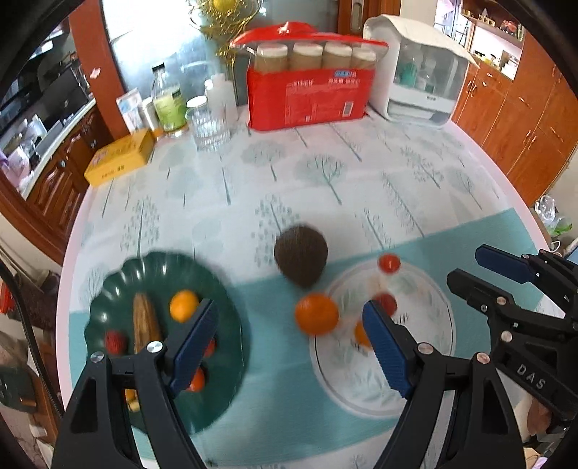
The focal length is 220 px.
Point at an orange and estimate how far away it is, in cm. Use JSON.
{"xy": [316, 310], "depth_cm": 21.6}
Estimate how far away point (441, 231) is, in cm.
30.4
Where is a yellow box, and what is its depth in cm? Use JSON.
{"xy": [129, 153], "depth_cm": 36.4}
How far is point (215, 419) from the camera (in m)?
0.16
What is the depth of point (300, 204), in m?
0.33
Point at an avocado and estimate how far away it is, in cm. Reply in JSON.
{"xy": [300, 248], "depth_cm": 23.3}
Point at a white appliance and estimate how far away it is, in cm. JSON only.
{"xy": [418, 82], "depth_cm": 37.3}
